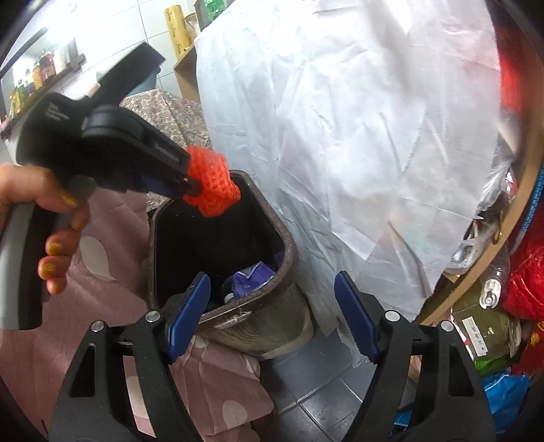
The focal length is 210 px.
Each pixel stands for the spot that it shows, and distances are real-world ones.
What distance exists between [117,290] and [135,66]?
23.2 cm

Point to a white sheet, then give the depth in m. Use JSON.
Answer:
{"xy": [340, 136], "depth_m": 0.192}

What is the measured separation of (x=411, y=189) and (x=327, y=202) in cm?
10.8

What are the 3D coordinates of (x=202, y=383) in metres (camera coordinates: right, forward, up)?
(-0.110, 0.238, -0.254)

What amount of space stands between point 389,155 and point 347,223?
3.68 inches

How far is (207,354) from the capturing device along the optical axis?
0.30 metres

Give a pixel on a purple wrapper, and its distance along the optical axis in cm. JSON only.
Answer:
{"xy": [252, 281], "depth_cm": 51.6}

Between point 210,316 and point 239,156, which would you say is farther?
point 239,156

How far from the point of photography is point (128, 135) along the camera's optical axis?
0.09 m

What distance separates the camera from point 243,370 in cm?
36.8

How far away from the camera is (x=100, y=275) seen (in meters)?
0.17

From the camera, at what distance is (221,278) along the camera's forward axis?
22.49 inches

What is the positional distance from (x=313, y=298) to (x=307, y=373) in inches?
13.57

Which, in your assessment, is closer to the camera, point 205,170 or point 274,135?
point 205,170

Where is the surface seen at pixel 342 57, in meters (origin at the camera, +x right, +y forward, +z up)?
(0.069, 0.151, 0.160)

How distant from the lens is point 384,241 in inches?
7.68

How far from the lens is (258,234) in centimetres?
48.8

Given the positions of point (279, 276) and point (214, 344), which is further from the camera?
point (214, 344)

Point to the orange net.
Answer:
[213,180]

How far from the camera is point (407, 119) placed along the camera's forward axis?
4.92 inches
